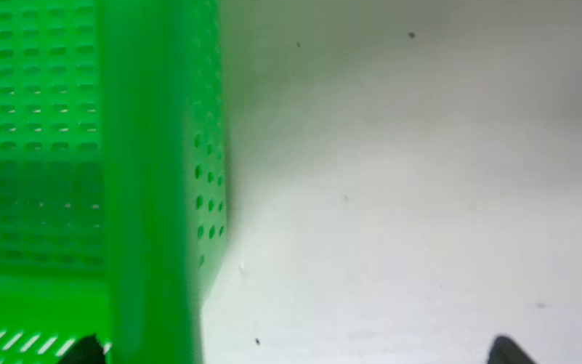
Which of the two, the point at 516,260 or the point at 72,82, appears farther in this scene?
the point at 72,82

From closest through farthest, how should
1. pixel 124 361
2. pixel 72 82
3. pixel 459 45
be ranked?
1. pixel 124 361
2. pixel 459 45
3. pixel 72 82

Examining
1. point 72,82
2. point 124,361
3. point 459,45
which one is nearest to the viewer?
point 124,361

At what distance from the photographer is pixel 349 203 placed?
16.4 centimetres

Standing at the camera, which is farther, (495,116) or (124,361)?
(495,116)

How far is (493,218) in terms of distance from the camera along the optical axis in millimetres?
153

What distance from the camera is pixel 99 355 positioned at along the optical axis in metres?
0.101

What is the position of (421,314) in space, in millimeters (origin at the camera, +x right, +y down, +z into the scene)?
(41, 37, 165)

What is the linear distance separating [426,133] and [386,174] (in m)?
0.018

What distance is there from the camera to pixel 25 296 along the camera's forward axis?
19.0cm

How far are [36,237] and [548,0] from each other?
191 mm

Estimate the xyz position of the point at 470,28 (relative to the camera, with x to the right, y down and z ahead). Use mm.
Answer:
(55, -44, 143)

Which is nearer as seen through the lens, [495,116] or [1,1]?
[495,116]

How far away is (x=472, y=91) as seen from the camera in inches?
5.78

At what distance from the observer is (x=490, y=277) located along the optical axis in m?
0.156

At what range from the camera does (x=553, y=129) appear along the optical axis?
0.143 m

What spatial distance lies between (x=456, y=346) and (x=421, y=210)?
0.040 m

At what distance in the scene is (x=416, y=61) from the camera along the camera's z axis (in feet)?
0.490

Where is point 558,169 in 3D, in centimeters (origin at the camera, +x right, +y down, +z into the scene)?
(7.9, -0.5, 14.5)

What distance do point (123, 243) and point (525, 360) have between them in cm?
7.0

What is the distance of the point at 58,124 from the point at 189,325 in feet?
0.424

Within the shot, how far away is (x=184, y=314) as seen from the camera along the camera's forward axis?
0.078 metres

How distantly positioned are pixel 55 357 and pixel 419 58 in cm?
14.1
